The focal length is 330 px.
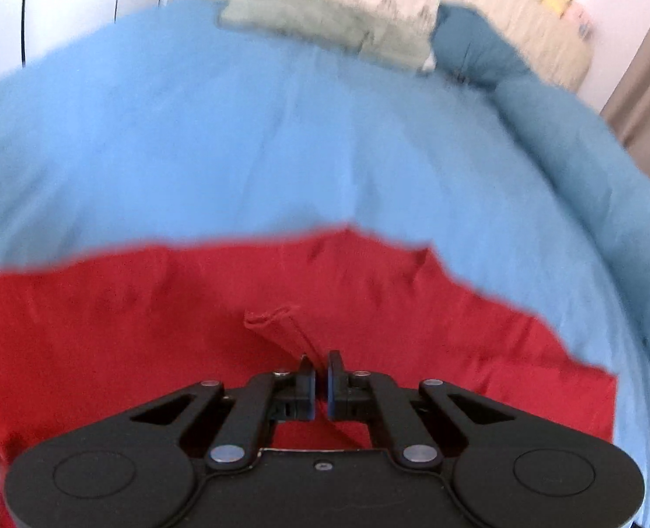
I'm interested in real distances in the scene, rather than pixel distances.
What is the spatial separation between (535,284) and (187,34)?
0.81m

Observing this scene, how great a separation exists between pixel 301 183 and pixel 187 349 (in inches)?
7.53

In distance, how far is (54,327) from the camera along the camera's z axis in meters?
0.15

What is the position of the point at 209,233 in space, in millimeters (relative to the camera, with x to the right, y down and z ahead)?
(-86, -24, 234)

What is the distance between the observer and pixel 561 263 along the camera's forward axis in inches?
14.52

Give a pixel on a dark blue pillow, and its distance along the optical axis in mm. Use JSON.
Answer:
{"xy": [472, 47], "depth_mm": 909}

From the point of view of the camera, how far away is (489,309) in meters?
0.25

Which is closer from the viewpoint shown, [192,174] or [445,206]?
[192,174]

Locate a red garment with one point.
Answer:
(275, 323)

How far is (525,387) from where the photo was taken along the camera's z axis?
8.20 inches

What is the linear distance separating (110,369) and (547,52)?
168.3 centimetres

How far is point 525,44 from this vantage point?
0.95 meters

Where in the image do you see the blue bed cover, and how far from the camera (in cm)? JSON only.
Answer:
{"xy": [284, 135], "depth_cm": 35.3}

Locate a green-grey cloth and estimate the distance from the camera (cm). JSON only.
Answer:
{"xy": [328, 30], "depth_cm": 74.0}

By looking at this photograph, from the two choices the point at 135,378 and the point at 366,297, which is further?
the point at 366,297

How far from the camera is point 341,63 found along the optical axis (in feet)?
2.11

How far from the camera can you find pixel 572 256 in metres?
0.39

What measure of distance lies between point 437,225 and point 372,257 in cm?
11.0

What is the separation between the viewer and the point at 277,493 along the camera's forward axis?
0.05 meters

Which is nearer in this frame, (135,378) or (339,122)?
(135,378)

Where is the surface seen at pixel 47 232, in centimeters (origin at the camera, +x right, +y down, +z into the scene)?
(-21.7, -3.0, 18.6)
